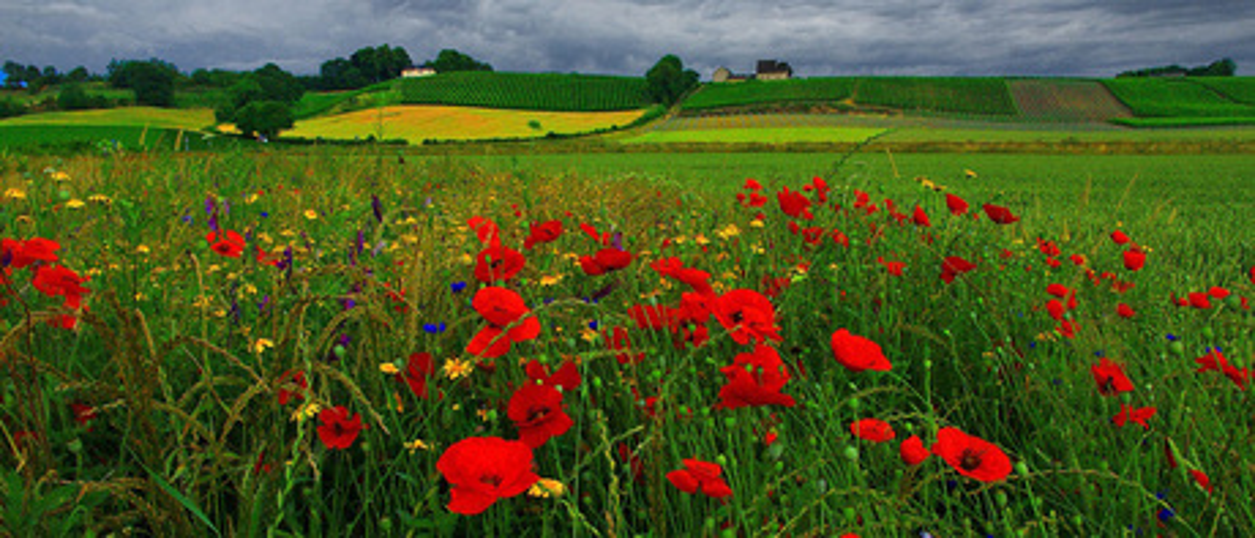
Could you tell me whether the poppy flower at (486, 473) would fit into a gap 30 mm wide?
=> No
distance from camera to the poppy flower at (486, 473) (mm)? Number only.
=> 586
